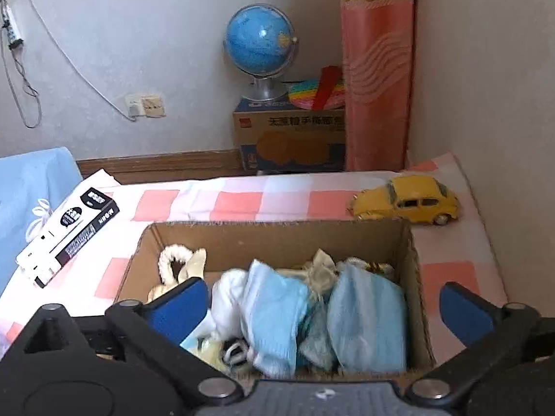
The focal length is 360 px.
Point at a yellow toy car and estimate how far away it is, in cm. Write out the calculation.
Location: (417, 198)
Opposite edges: (358, 194), (458, 202)
Size in the image = √((458 − 358)² + (202 − 194)²) = 100 px
Physical size ≈ 11.1 cm
Distance = focal length × physical size / size in the image = 360 × 11.1 / 100 = 40.0 cm
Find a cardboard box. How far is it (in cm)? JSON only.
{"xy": [279, 136], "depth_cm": 105.7}
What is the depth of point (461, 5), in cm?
40.6
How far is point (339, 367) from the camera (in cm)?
22.3
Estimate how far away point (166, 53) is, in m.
1.13
